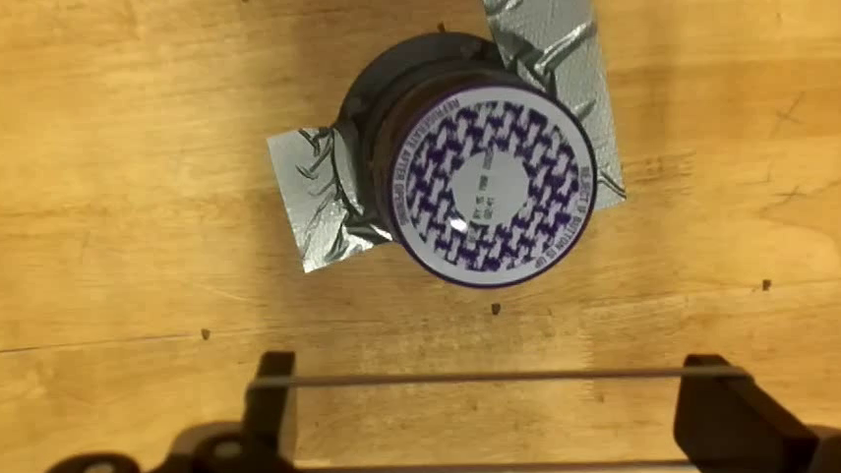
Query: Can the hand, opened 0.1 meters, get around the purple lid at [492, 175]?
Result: yes
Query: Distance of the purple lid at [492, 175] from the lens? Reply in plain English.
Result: Along the camera's viewing axis, the purple lid at [492, 175] is 23.5 centimeters out.
